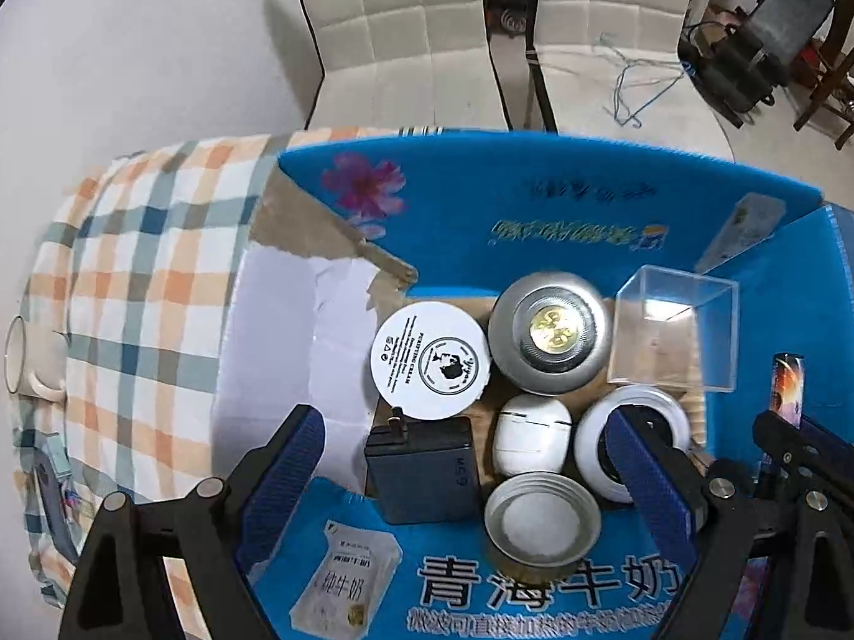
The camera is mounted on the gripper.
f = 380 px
Query: To pick up the white cream jar at 430,369, how wide is it across?
Result: Approximately 2.6 inches.
Query: What's the distance from my viewpoint to the checked cloth?
Result: 10.7 inches or so.
Query: Guess how far the white round jar at 590,447 is from the lens.
Result: I'd say 7.9 inches.
Query: Find the distance between the white egg-shaped case at 532,434 and the checked cloth at 137,282.
Result: approx 14.9 inches
Query: I'd like to know the distance between the open blue carton at 585,201 and the black charger at 423,468.
Result: Straight line: 6.4 inches.
